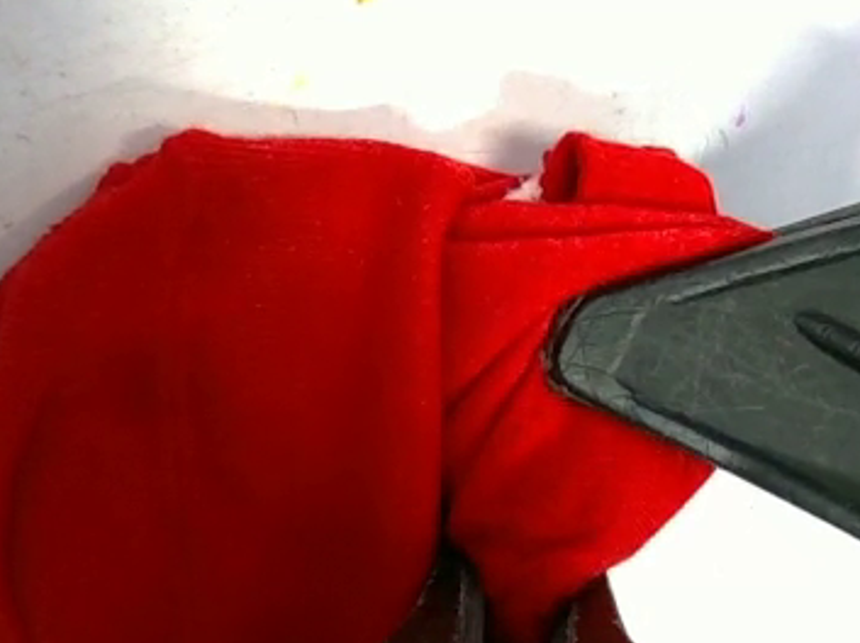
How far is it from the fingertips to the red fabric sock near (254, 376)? 6.0 centimetres
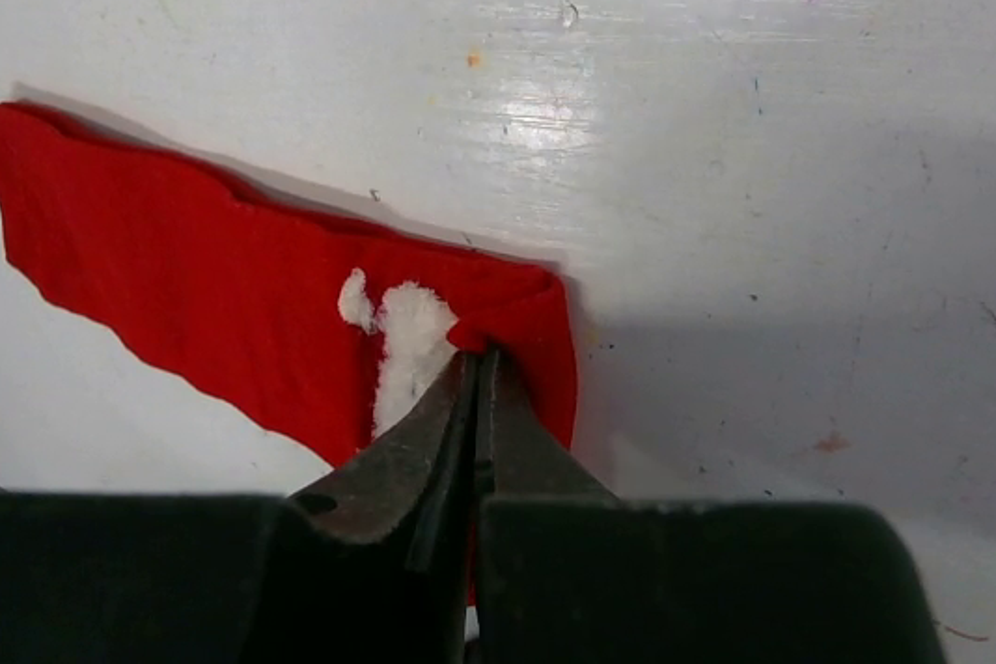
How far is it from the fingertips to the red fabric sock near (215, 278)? 9.0 centimetres
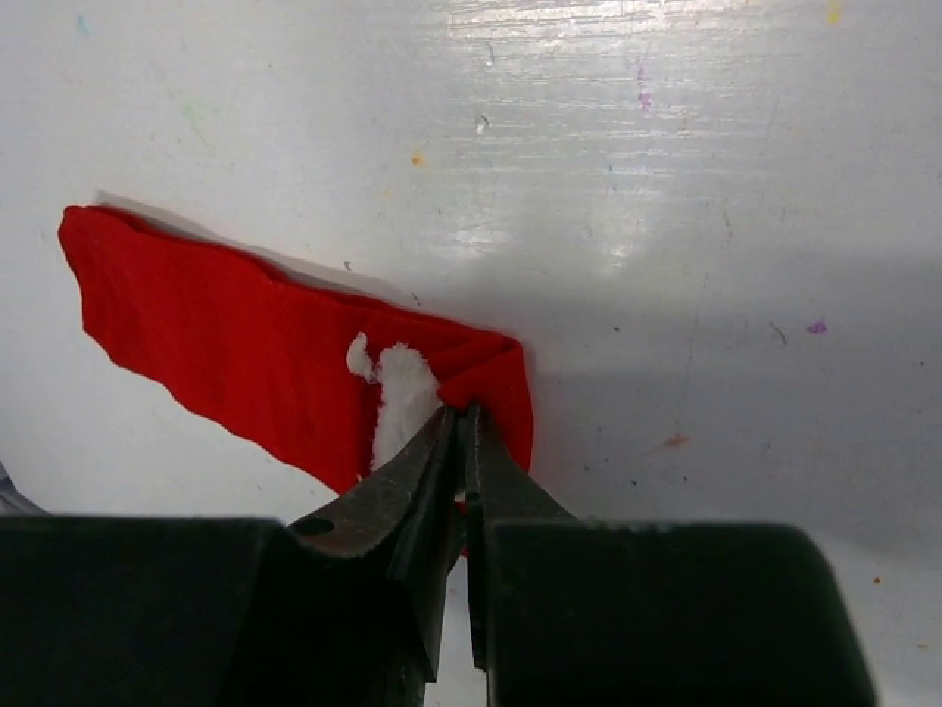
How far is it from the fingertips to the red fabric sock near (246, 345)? 10.1 centimetres
